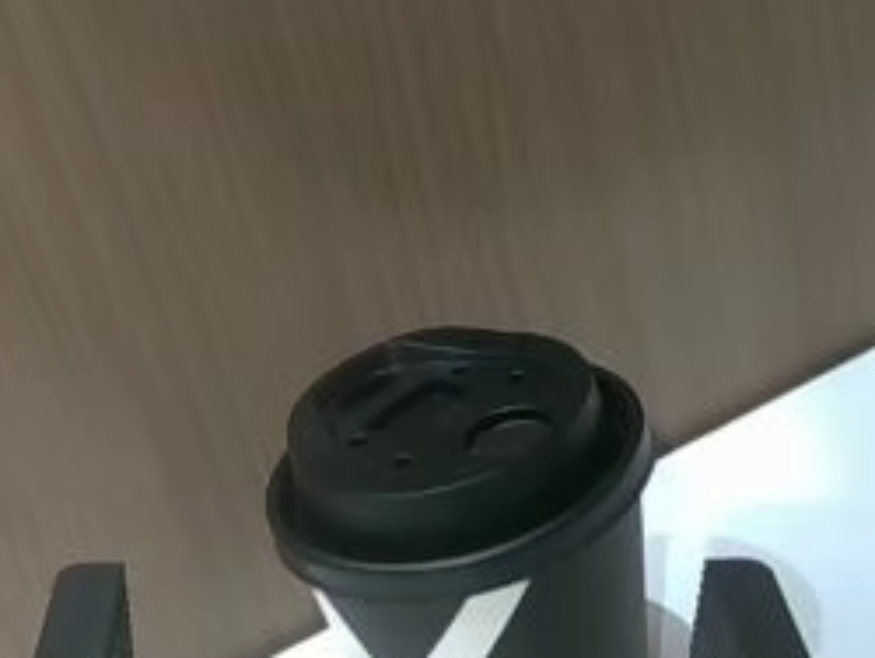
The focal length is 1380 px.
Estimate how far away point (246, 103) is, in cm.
37.6
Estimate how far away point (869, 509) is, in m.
0.415
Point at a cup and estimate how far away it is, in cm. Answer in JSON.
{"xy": [456, 484], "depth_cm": 28.6}
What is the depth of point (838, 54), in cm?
45.6
